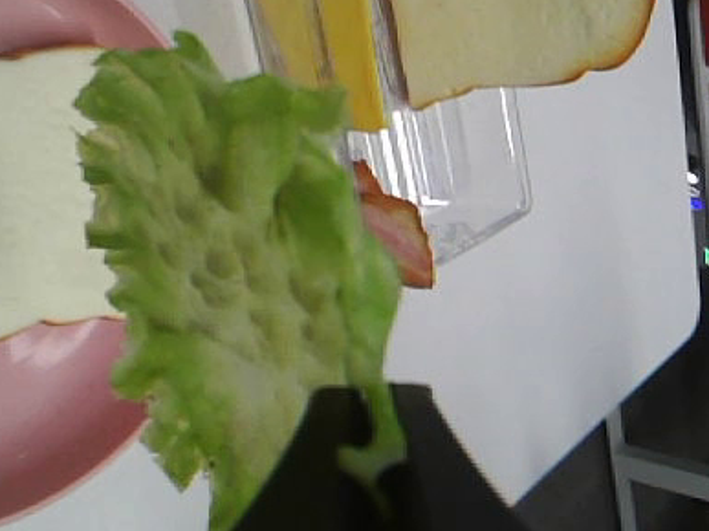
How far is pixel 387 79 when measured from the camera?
0.488 m

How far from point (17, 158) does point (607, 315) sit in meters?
0.486

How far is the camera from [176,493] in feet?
1.359

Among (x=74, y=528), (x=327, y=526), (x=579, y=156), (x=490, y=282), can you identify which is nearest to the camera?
(x=327, y=526)

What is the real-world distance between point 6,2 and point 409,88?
22.4cm

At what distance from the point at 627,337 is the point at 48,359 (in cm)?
48.5

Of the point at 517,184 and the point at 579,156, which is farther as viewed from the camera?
the point at 579,156

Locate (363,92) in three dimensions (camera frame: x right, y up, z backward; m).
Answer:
(0.004, 0.074, -0.380)

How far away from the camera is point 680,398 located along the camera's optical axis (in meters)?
2.600

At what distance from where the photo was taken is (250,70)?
0.425 m

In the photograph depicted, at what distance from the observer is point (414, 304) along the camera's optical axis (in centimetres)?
52.5

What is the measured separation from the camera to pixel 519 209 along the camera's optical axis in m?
0.505

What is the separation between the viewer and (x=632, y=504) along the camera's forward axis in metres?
2.341

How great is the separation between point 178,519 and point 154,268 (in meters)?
0.307

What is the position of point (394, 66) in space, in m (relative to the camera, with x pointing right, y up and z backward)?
(0.022, 0.110, -0.492)

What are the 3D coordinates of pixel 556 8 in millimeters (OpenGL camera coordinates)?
(100, 127, -440)

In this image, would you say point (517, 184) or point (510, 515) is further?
point (517, 184)

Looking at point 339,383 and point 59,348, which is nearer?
point 339,383

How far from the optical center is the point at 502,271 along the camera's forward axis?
1.919 feet

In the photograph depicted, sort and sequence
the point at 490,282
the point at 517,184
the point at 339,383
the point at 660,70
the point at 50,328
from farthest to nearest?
the point at 660,70 → the point at 490,282 → the point at 517,184 → the point at 50,328 → the point at 339,383

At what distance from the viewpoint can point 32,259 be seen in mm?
325

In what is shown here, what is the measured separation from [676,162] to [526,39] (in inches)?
13.69

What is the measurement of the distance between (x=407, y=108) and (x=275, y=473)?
425 millimetres
